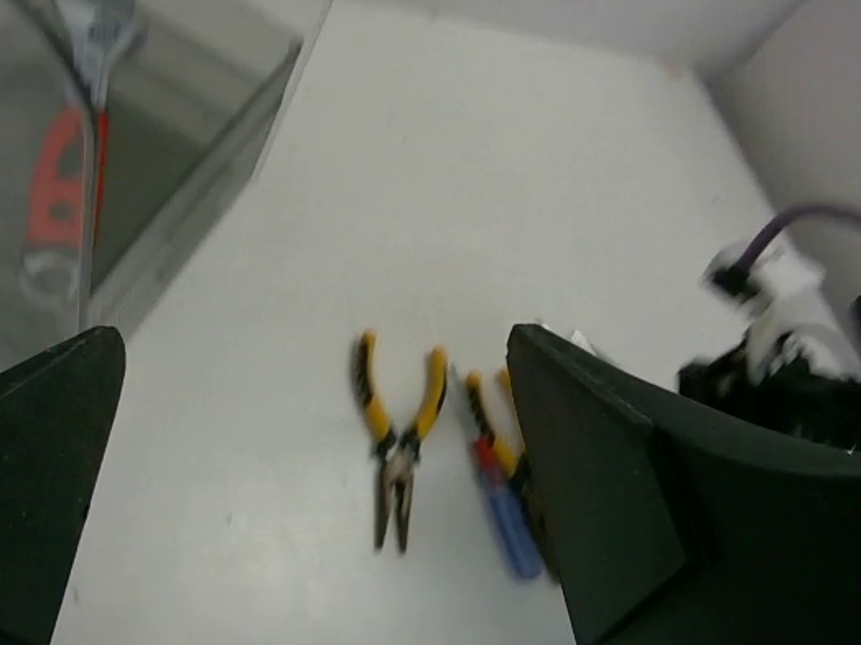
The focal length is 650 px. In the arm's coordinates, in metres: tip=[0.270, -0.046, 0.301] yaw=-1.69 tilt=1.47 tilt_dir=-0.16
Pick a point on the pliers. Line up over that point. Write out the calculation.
Pliers: pixel (397, 451)
Going straight down, the gripper lands at: (155, 550)
Gap right in the picture ≈ 0.159 m
Gap up in the picture ≈ 0.074 m
Picture right, in the arm's axes = (cos(yaw), sin(yaw)) = (cos(-1.69), sin(-1.69)) = (-0.119, -0.993)
Picture up, in the arm's axes = (-sin(yaw), cos(yaw)) = (0.993, -0.119)
Move = gap right × picture right + gap up × picture up = 0.159 × (-0.119, -0.993) + 0.074 × (0.993, -0.119) = (0.055, -0.167) m
New position = tip + move = (0.270, -0.046) + (0.055, -0.167) = (0.325, -0.213) m
Distance to move = √(0.055² + (-0.167)²) = 0.176 m
Lined up before the move (within 0.02 m)? 0.176 ≥ 0.02, so no
